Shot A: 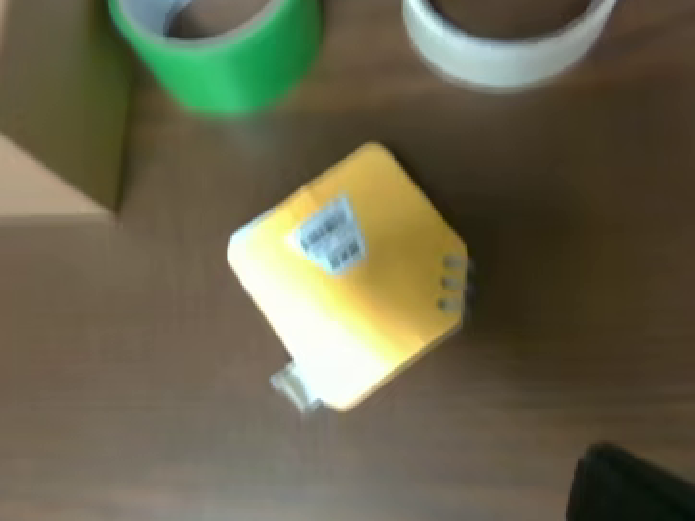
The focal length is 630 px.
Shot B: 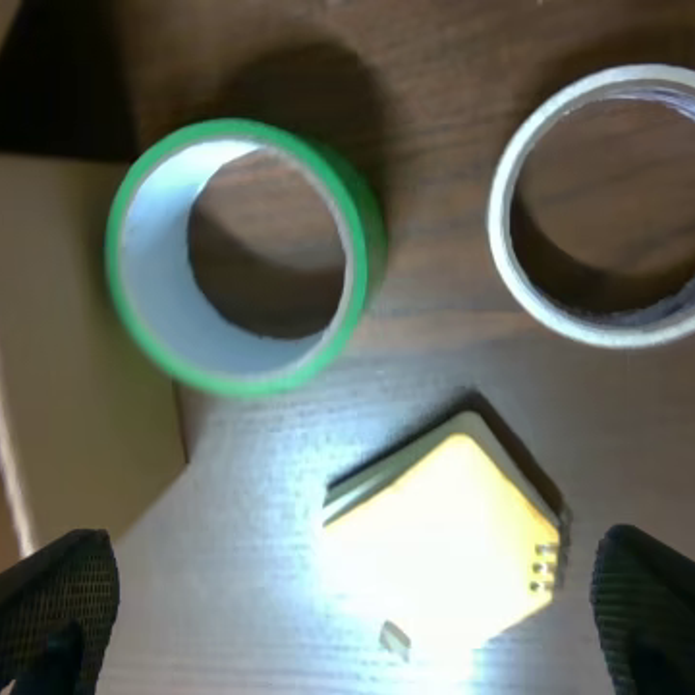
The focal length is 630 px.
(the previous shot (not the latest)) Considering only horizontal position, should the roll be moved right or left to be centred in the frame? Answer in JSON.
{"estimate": "right"}
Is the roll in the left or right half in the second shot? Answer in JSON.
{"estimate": "right"}
